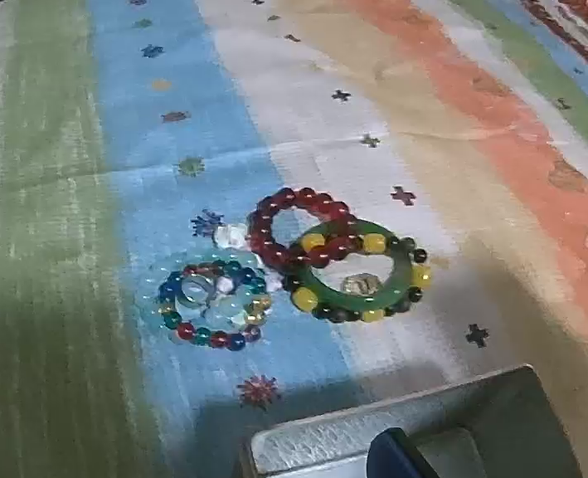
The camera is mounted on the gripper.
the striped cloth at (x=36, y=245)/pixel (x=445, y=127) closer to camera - The striped cloth at (x=36, y=245)
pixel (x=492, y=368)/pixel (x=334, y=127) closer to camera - Pixel (x=492, y=368)
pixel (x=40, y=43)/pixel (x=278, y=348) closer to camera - Pixel (x=278, y=348)
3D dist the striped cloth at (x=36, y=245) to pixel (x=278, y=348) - 161mm
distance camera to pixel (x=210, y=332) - 272mm
